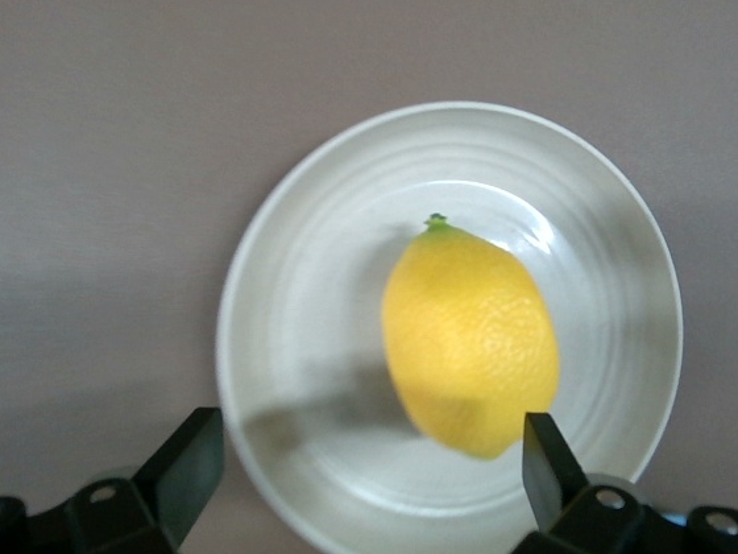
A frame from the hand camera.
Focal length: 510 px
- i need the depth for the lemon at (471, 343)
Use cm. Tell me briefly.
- Roughly 17.0 cm.
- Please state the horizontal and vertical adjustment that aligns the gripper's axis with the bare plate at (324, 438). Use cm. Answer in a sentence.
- Aligning the claw with the bare plate at (324, 438) in the gripper frame takes 2.3 cm to the left and 2.2 cm down.
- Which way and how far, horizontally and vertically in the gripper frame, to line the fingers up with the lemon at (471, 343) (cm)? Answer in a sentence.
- Aligning the claw with the lemon at (471, 343) in the gripper frame takes 3.2 cm to the right and 2.8 cm up.
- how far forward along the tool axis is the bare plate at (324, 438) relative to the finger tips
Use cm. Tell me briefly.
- Something like 4.4 cm.
